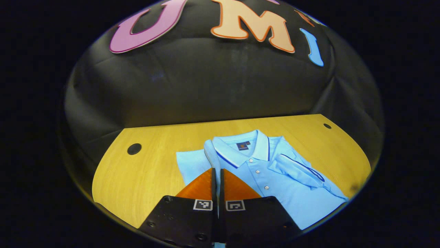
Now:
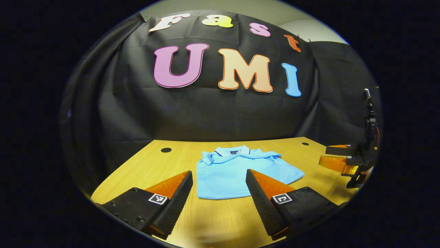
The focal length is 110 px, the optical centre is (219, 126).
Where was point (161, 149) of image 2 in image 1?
[127, 149]
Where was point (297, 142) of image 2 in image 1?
[319, 123]
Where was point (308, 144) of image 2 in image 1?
[331, 127]
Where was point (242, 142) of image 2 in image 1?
[251, 122]
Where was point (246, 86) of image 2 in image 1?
[259, 38]
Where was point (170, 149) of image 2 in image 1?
[140, 147]
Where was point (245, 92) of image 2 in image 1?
[258, 47]
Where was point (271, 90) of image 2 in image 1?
[292, 50]
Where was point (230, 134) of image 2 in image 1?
[234, 110]
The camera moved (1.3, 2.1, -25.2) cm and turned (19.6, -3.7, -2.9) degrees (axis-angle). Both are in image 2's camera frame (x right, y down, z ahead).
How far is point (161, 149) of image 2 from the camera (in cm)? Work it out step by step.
Same point in image 1: (127, 149)
Lens distortion: too large to triangulate
Estimated depth ≈ 48.9 cm
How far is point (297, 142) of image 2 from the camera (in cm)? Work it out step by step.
Same point in image 1: (319, 123)
Lens distortion: too large to triangulate
Estimated depth ≈ 58.6 cm
